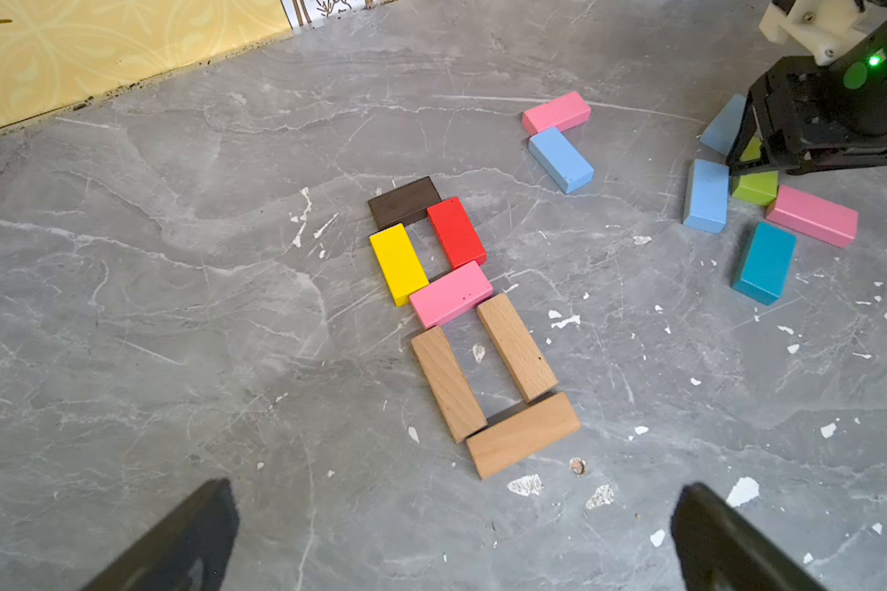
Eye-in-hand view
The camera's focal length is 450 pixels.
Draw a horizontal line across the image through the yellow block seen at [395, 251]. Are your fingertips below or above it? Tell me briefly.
The fingertips appear below the yellow block seen at [395, 251] in the image.
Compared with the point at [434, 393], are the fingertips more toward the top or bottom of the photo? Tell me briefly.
The fingertips are closer to the bottom edge than the point at [434, 393].
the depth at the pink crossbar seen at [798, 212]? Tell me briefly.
Depth: 36.7 cm.
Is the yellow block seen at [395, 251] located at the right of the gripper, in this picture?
Nope
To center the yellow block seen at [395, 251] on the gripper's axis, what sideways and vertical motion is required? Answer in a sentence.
Move 4.1 cm left and 8.0 cm down.
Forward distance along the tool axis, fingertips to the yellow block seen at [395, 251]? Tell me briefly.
Estimated 26.6 cm.
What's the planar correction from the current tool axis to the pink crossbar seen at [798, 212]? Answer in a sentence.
Move 28.7 cm right and 5.2 cm down.
